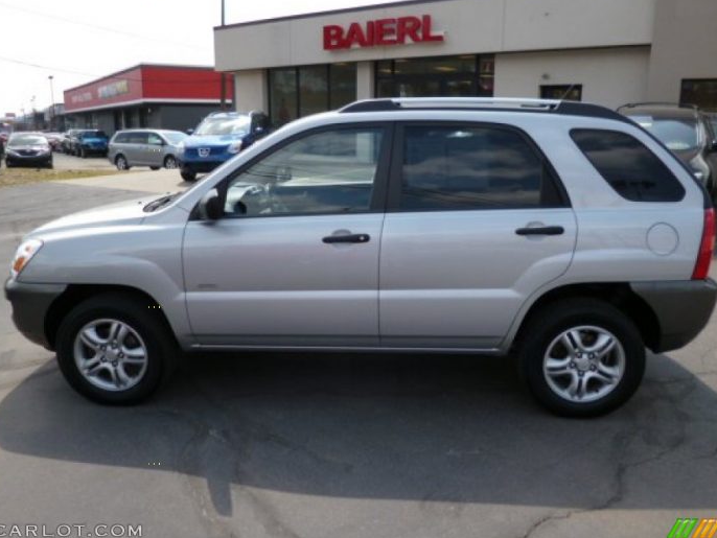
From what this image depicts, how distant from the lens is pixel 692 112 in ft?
35.2

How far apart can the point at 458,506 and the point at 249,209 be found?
206cm

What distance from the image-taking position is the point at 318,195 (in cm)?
386

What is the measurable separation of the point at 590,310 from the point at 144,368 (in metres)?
2.79

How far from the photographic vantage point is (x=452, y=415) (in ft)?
13.1

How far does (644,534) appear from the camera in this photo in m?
2.86

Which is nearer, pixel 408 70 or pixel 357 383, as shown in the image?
pixel 357 383

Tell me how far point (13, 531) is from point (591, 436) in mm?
3074

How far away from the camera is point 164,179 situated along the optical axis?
57.8ft

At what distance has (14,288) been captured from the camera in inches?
158

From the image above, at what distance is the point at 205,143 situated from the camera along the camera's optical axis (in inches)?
604

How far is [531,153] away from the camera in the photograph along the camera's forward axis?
149 inches

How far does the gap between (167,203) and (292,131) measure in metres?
1.00

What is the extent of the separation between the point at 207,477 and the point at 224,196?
161cm

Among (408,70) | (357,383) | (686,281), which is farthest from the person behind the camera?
(408,70)

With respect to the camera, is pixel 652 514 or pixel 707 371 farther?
pixel 707 371

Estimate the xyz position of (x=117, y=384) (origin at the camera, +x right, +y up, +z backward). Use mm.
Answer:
(-1564, -752, -4083)

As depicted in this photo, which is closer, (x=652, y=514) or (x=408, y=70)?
(x=652, y=514)

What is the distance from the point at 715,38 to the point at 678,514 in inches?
533

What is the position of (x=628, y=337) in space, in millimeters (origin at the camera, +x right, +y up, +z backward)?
(1608, -410, -3742)

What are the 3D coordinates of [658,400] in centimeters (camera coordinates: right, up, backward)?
(198, -87, -415)

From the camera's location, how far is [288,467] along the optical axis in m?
3.42

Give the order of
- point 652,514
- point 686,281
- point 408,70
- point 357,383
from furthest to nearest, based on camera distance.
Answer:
point 408,70
point 357,383
point 686,281
point 652,514
